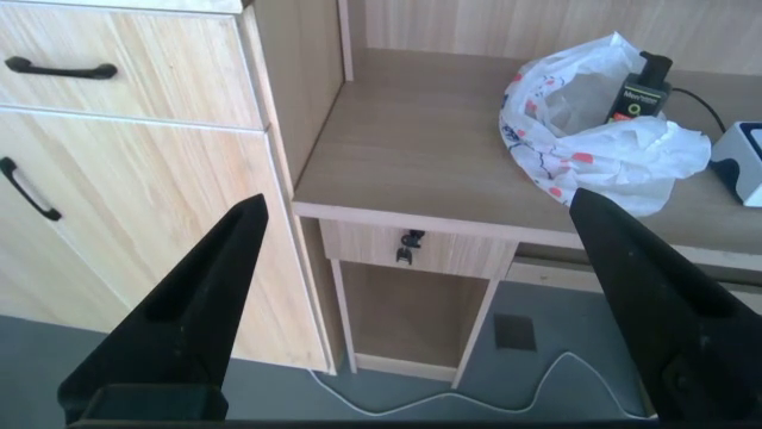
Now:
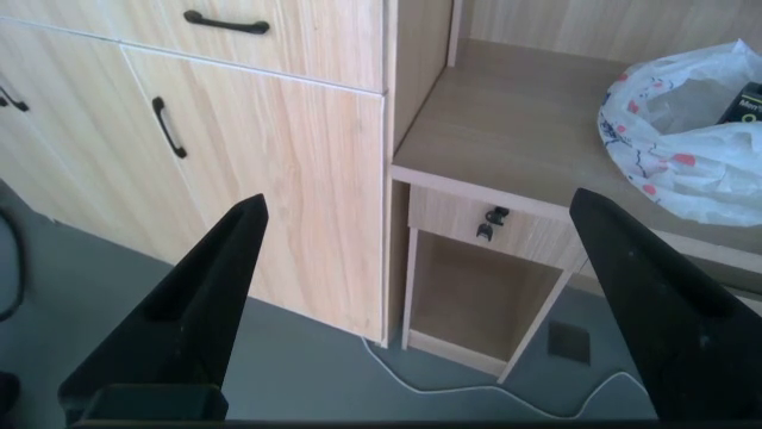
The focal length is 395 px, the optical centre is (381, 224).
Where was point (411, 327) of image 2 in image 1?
[356, 351]
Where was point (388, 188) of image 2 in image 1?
[297, 225]
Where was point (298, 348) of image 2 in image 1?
[241, 394]
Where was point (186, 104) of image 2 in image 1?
[43, 162]
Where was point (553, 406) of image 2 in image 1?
[507, 401]
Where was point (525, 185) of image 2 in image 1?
[436, 203]
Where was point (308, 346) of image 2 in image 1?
[252, 389]
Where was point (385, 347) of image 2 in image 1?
[333, 374]
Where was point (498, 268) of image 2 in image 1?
[436, 272]
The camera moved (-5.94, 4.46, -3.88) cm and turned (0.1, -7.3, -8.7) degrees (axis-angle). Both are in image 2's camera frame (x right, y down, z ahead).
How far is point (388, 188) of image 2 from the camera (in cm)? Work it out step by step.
Same point in image 1: (297, 225)
Lens distortion: small
Without the rotation = (297, 225) rotated by (-0.1, 7.3, 8.7) degrees = (349, 217)
Shift in x = 349 - 388 = -39 px
Pixels from centre = 349 - 381 = -32 px
Depth = (focal length * move right - pixels from centre * move ahead) / shift = (395 * (-5.94) - (-32) * (-3.88)) / (-39) = (-2346.3 - 124.16) / (-39) = -2470.46 / (-39) = 63.3 cm
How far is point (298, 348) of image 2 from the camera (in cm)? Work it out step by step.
Same point in image 1: (241, 394)
Lens distortion: small
Without the rotation = (241, 394) rotated by (-0.1, 7.3, 8.7) degrees = (272, 370)
Shift in x = 272 - 298 = -26 px
Pixels from centre = 272 - 381 = -109 px
Depth = (focal length * move right - pixels from centre * move ahead) / shift = (395 * (-5.94) - (-109) * (-3.88)) / (-26) = (-2346.3 - 422.92) / (-26) = -2769.22 / (-26) = 106.5 cm
